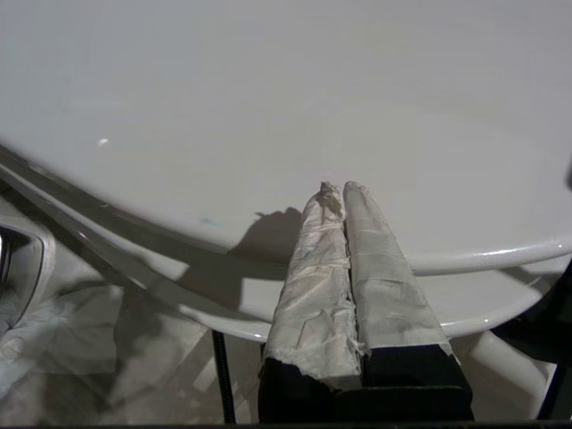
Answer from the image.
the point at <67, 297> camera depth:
728 mm
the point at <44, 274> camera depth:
729 mm
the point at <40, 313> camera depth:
705 mm
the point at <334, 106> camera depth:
226 mm
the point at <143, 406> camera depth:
769 mm
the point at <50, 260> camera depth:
735 mm
